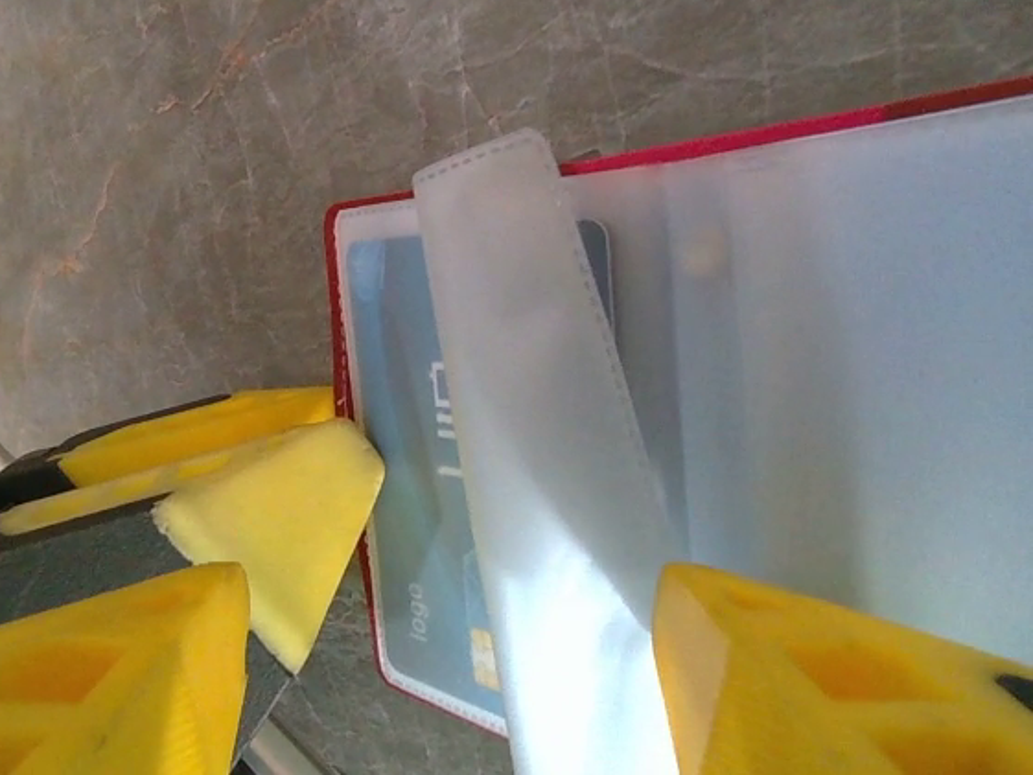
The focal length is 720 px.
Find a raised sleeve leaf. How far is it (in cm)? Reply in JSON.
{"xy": [536, 446], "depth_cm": 10.0}
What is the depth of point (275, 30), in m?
0.168
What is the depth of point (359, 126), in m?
0.150
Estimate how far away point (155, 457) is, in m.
0.153
